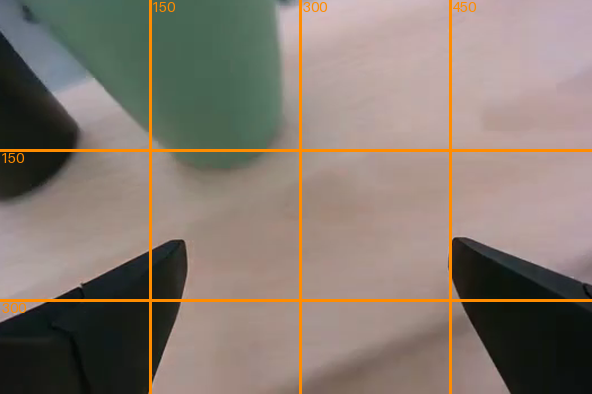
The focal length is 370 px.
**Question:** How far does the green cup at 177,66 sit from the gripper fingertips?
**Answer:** 7.0 centimeters

